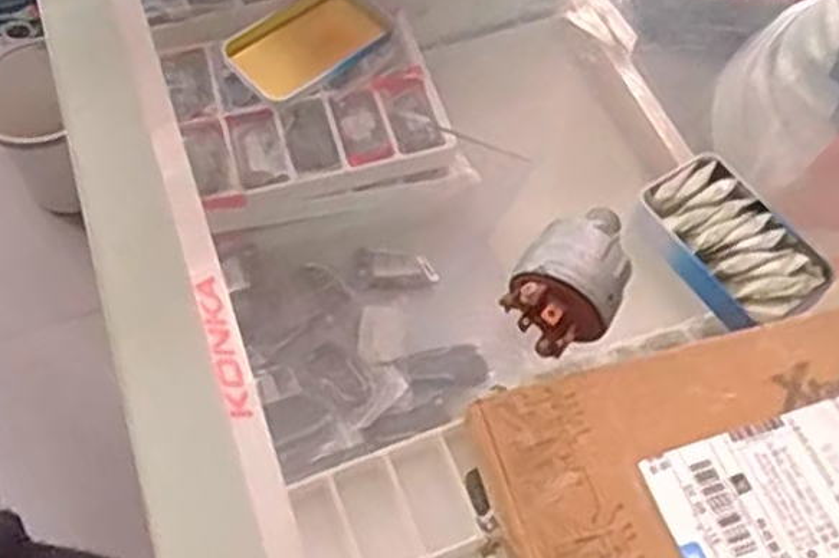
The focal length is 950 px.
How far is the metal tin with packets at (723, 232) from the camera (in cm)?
52.5
